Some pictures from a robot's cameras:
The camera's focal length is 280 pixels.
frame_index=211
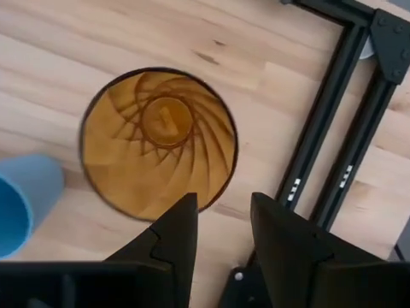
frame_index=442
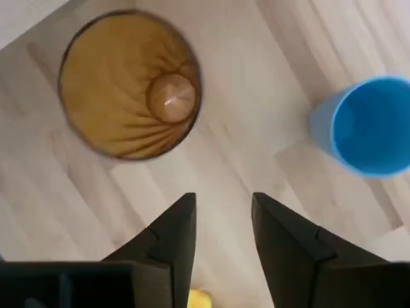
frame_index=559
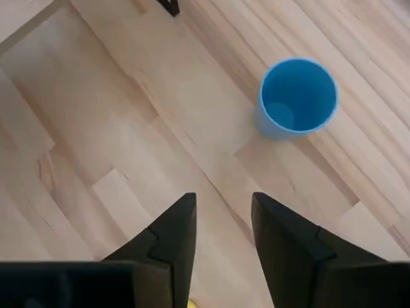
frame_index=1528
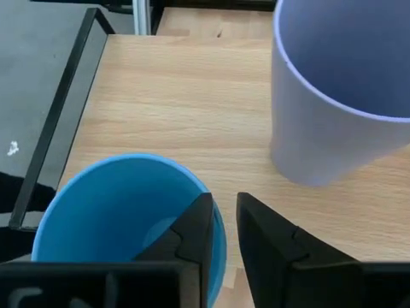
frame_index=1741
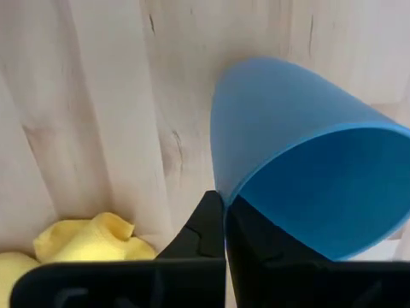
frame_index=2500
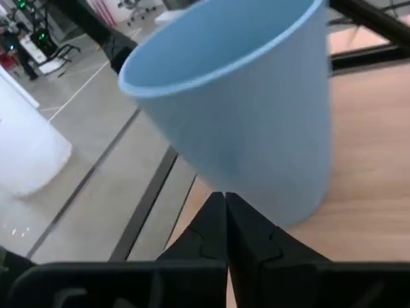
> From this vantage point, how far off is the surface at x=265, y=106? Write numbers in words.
Nine centimetres
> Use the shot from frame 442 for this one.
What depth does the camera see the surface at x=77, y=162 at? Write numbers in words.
Thirty-four centimetres
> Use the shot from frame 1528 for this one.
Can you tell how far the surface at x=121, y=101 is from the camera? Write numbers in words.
Twenty-five centimetres
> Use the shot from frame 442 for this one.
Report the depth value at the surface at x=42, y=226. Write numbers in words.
Thirty-six centimetres
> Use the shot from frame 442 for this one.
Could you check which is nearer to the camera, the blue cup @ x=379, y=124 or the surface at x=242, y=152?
The blue cup @ x=379, y=124
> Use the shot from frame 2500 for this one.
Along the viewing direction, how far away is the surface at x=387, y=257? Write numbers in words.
Twelve centimetres
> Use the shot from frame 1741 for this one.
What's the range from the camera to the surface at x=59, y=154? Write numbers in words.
Twenty centimetres
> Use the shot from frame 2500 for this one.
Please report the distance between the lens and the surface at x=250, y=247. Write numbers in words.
Seven centimetres
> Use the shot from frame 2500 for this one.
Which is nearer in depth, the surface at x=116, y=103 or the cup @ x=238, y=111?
The cup @ x=238, y=111
